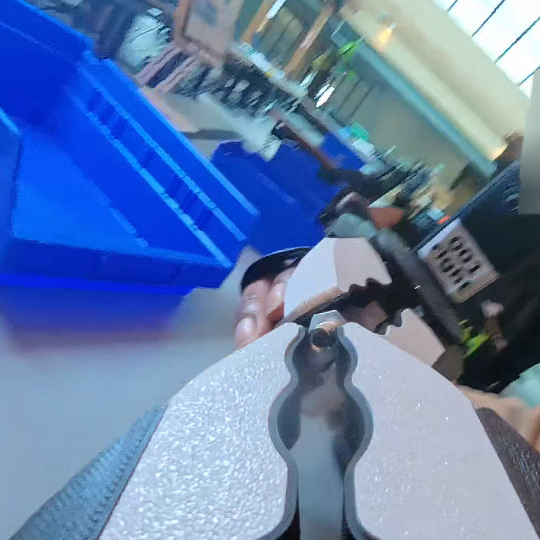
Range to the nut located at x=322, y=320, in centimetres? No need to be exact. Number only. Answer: 14
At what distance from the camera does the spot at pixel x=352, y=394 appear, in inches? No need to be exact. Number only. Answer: 4
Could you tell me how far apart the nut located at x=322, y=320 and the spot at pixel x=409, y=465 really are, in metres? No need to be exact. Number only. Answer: 0.07
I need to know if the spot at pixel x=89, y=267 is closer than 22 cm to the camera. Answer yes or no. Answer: no
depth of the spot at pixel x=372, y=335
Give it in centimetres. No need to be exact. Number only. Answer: 12
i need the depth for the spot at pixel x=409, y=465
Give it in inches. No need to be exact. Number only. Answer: 3
